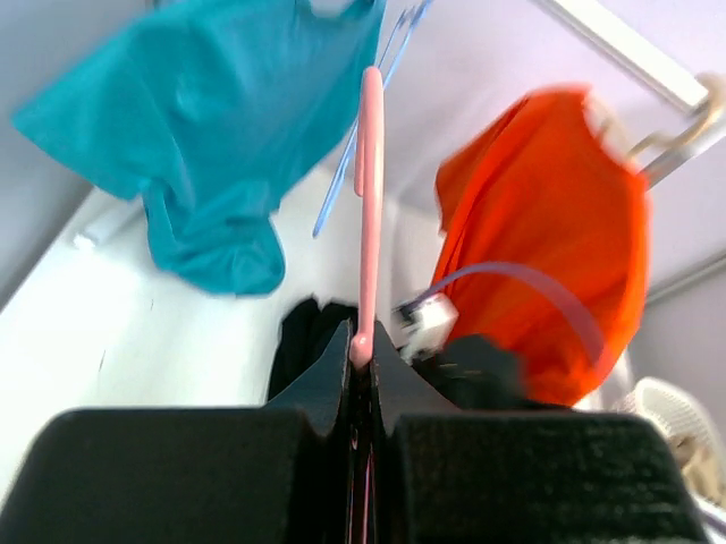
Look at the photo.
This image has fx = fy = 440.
Depth ordering question: point 405,202 in front of point 152,160 relative to the camera? Return a boolean.
Answer: false
Need depth of point 566,314 from the camera. (in cm) Number only.
Answer: 46.0
How far do you reckon point 566,314 is from point 405,202? (in cm) Number only.
Answer: 54.5
distance from camera to point 102,394? (in cm) Number only.
Answer: 52.6
Along the viewing direction, how far away is point 411,317? (in cm) Number only.
Answer: 45.9
Which one's further back, point 707,31 or point 161,34?
Answer: point 707,31
